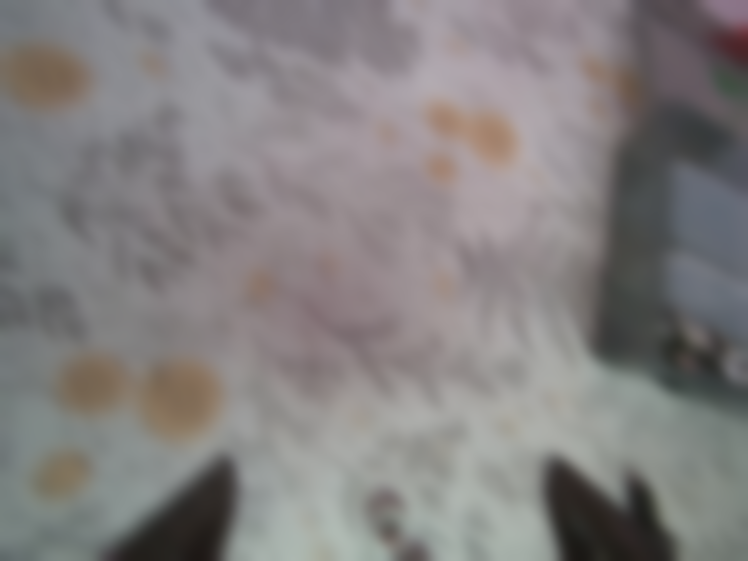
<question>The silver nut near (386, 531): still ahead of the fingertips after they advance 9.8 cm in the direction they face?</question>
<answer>no</answer>
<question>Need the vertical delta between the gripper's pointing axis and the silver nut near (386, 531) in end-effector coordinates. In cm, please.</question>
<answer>10.5 cm down</answer>
